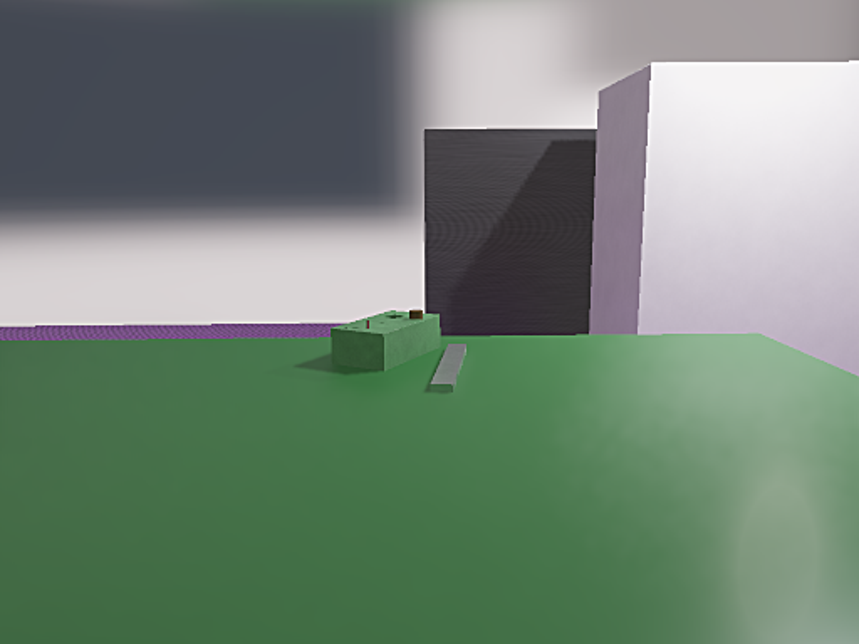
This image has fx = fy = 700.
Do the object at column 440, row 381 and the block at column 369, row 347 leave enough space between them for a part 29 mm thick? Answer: no
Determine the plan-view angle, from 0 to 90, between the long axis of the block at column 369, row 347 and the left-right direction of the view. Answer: 61°
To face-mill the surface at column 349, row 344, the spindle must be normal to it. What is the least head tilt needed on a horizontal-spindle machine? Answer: 0°
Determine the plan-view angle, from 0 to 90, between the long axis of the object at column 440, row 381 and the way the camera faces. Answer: 7°
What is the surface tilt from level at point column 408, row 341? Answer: 90°
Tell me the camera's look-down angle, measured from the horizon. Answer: 11°
